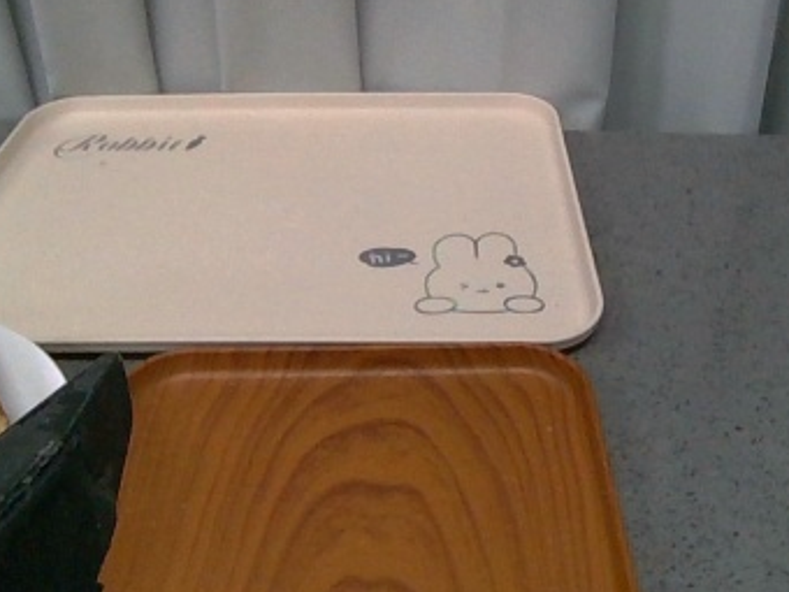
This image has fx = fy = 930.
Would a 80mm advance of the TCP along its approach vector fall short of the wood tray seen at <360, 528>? Yes.
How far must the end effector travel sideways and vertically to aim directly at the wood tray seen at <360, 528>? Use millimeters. Just 31mm to the left and 241mm down.
